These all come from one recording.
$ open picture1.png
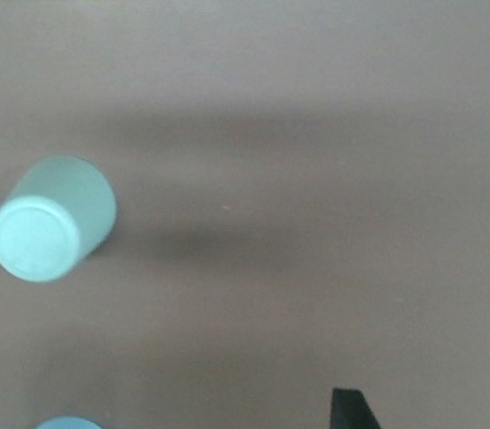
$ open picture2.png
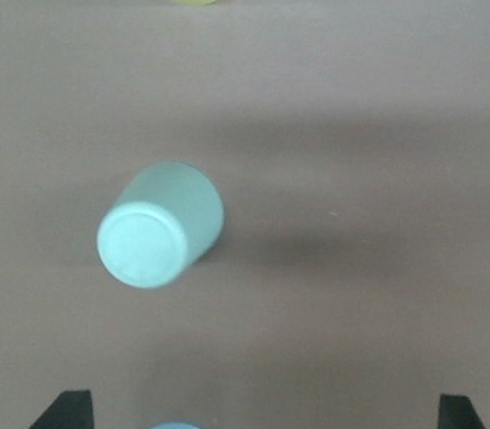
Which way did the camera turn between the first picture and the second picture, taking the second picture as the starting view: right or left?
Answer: right
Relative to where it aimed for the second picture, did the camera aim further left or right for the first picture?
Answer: right
